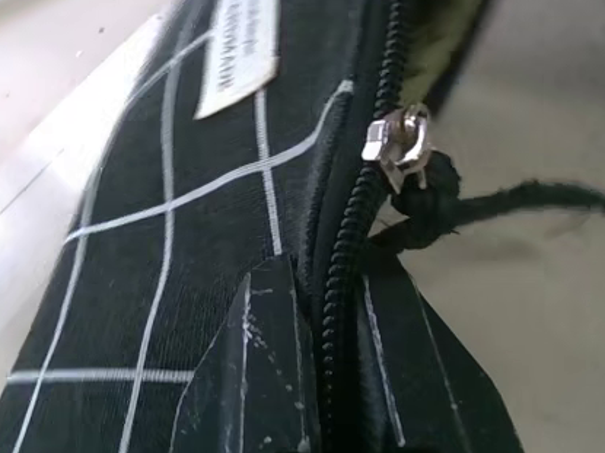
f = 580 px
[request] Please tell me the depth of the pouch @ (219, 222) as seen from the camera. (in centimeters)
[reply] 12.1 centimeters from the camera.
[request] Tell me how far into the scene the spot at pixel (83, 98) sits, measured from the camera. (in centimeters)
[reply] 22.7 centimeters.
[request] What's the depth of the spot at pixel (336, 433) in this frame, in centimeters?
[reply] Looks like 6.8 centimeters.
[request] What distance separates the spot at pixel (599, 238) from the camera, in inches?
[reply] About 5.2 inches from the camera.
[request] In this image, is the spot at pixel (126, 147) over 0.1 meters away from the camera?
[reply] yep
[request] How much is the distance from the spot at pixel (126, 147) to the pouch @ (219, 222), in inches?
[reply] Just about 2.5 inches.
